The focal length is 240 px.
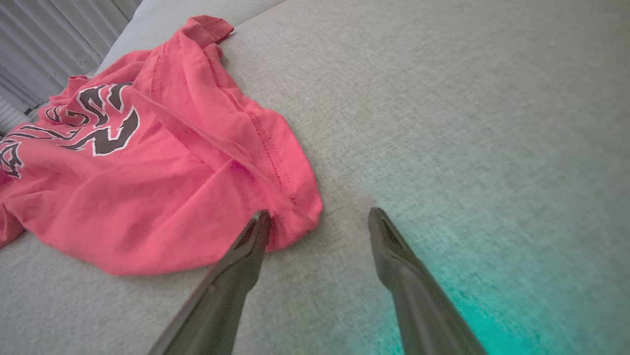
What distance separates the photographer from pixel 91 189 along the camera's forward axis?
11.9cm

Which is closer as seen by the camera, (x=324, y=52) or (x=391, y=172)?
(x=391, y=172)

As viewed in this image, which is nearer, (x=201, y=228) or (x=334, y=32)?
(x=201, y=228)

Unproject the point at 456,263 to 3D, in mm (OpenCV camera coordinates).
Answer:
(49, 22, 83)

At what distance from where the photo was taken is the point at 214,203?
10.9cm

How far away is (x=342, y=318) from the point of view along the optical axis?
8.1cm

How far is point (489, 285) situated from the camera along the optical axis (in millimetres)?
77

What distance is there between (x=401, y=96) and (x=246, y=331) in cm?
13.0

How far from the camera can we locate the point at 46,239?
127mm

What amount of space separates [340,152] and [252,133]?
1.90 inches

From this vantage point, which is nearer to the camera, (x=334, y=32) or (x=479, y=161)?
(x=479, y=161)

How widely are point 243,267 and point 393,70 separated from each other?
0.133 meters

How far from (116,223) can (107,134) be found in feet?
0.419

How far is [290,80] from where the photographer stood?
6.44 inches

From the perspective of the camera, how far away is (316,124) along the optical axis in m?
0.132

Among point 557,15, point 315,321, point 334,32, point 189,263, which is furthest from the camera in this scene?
point 334,32

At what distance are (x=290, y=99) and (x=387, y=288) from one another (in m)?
0.121

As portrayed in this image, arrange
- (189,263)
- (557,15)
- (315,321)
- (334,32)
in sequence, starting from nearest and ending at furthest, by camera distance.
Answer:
1. (315,321)
2. (189,263)
3. (557,15)
4. (334,32)

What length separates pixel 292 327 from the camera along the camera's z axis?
0.276 feet

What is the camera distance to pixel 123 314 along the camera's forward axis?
0.339ft

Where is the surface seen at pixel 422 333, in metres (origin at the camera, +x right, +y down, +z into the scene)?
(0.027, 0.034, 0.060)

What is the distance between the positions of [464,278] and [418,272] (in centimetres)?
2.1

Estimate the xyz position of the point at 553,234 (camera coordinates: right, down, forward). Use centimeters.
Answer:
(7.9, 1.2, 7.8)
